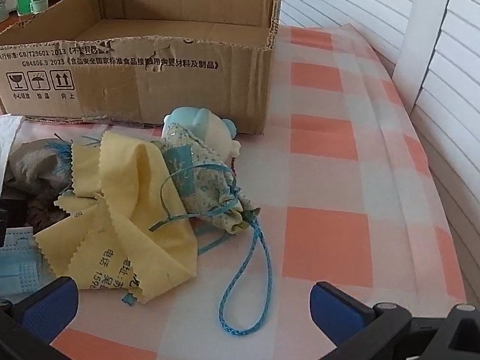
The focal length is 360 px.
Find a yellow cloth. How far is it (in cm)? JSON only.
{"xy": [106, 243], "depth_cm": 20.0}
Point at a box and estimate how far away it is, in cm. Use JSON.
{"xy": [136, 51], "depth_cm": 24.4}
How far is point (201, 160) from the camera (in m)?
0.211
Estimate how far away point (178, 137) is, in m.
0.217
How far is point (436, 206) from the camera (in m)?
0.232
